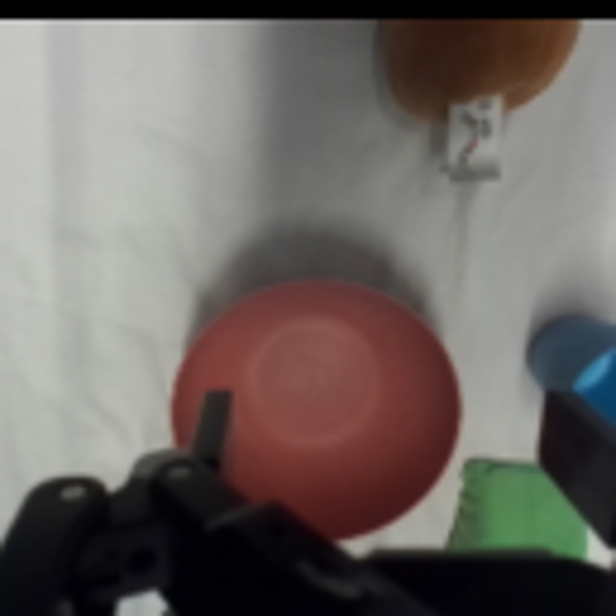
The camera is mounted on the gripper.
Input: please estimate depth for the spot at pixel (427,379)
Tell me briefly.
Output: Depth: 367 millimeters.
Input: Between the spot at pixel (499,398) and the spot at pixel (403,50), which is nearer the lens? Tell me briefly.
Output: The spot at pixel (403,50) is closest.
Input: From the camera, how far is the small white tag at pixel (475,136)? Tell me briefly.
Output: The depth is 344 millimeters.
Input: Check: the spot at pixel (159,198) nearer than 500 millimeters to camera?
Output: yes
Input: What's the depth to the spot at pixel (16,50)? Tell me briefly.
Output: Somewhere near 347 millimeters.
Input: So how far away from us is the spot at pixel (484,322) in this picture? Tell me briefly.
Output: 400 millimeters.
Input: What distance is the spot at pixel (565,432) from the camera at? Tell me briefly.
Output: Roughly 139 millimeters from the viewpoint.
